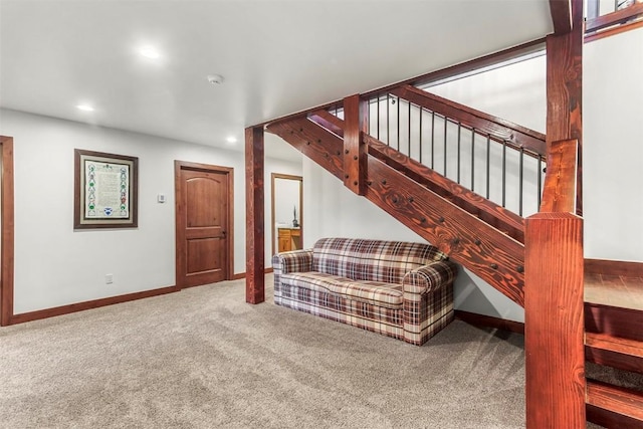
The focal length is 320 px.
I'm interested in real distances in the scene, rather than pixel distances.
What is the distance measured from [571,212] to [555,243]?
0.41 feet

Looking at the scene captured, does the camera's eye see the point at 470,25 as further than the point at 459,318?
No

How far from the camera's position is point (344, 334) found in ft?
9.64

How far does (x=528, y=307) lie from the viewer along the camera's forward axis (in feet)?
3.54

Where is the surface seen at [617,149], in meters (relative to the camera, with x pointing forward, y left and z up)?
(2.45, -2.29, 0.51)

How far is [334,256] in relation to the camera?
3.87 m

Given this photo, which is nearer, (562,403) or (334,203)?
(562,403)

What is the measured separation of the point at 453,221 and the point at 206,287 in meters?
3.91

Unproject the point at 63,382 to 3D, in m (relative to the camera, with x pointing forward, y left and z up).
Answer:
(2.12, 1.73, -1.13)

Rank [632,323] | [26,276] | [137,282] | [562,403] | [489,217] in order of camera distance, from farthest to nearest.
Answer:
[137,282], [26,276], [489,217], [632,323], [562,403]

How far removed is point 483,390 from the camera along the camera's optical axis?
1.97m

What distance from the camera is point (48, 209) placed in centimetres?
350

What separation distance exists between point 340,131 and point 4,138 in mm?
3441

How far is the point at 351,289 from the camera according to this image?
312cm

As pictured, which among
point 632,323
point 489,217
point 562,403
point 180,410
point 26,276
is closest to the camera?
point 562,403

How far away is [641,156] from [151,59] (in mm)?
3654

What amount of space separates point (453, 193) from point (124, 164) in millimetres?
3980

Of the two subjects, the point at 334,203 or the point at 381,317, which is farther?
the point at 334,203

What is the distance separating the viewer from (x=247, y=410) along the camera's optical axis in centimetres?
180

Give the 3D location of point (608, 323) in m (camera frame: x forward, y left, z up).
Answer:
(1.46, -1.32, -0.50)

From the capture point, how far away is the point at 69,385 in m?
2.08

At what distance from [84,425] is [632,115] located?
13.6 feet

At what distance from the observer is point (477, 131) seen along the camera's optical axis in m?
2.68
